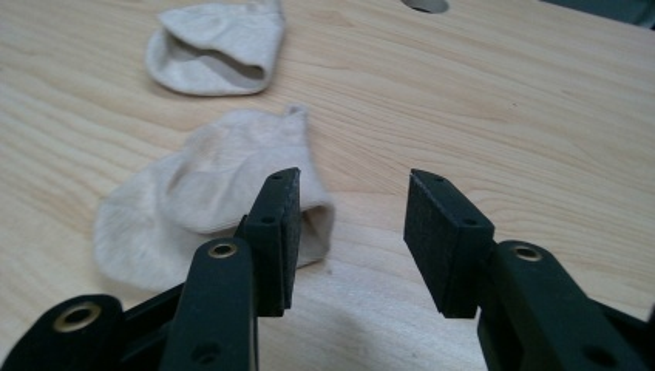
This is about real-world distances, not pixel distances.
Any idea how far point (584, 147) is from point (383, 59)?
0.148 m
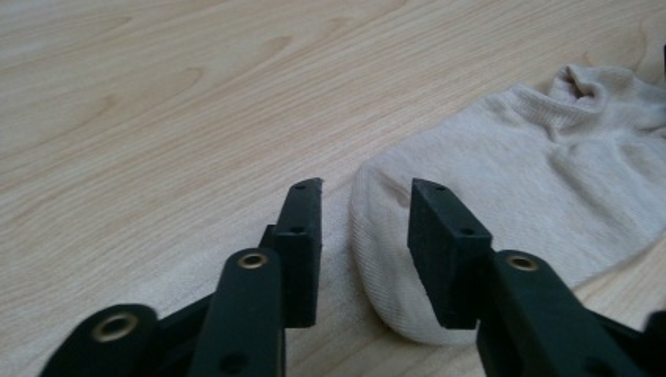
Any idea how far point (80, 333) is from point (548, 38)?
0.243 m
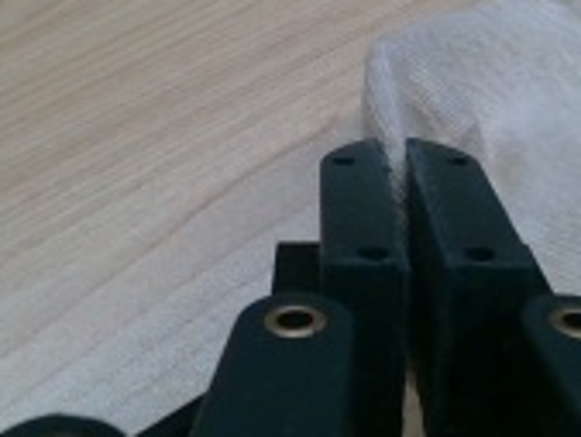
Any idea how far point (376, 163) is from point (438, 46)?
0.052 m
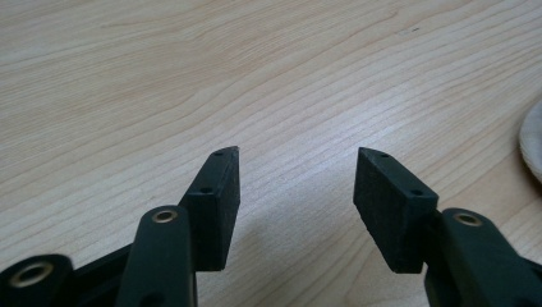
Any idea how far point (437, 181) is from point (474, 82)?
0.077 m
